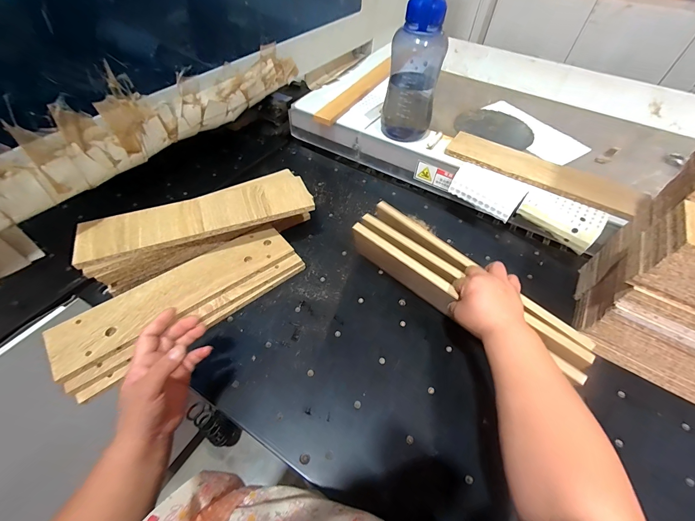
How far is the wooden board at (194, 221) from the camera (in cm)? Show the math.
Endpoints: (72, 253), (307, 190)
True span ≈ 42.7 cm
Span in the image = √((307 - 72)² + (253 - 190)²) = 243 px
Focal length ≈ 310 px
Distance from the camera = focal length · true span / span in the image = 310 · 42.7 / 243 = 54.5 cm
